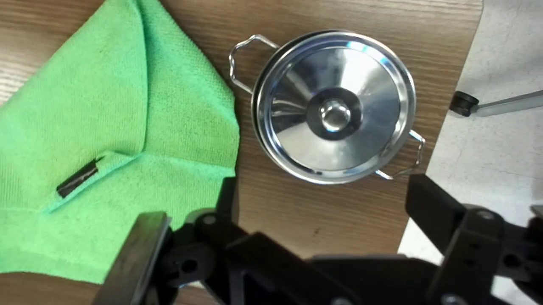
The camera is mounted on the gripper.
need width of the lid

About 116 mm.

